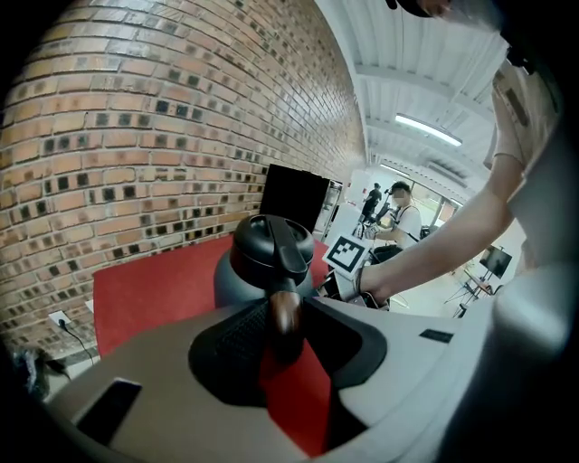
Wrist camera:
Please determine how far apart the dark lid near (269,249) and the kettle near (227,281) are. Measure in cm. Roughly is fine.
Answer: approx. 5 centimetres
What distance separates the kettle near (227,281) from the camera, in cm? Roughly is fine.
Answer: approx. 12 centimetres
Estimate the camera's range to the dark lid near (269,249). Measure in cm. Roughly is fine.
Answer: approx. 11 centimetres
